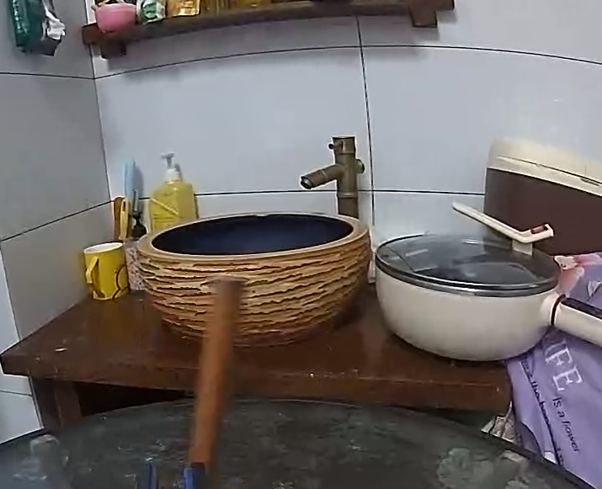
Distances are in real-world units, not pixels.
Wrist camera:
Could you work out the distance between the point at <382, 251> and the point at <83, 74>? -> 75.4 cm.
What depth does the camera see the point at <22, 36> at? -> 79.2 cm.
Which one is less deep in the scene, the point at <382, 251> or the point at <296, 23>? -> The point at <382, 251>.
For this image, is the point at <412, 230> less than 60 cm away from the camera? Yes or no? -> No.
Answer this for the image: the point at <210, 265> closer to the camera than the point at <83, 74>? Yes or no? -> Yes.
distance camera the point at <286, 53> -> 103.3 cm.
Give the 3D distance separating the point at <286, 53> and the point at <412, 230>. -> 44.1 cm.
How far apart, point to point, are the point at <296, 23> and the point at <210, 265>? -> 60.1 cm.
